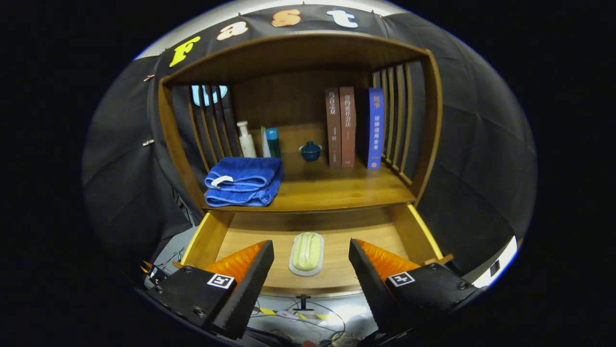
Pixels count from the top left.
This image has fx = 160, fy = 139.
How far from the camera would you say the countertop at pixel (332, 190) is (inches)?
Roughly 14.4 in
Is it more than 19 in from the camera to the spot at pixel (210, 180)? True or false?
False
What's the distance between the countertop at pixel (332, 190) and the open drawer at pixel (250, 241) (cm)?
Roughly 26.6 cm
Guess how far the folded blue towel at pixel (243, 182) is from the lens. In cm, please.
Roughly 33.6 cm
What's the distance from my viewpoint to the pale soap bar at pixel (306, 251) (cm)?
Roughly 32.2 cm
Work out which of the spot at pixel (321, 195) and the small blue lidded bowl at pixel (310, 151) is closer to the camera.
The spot at pixel (321, 195)
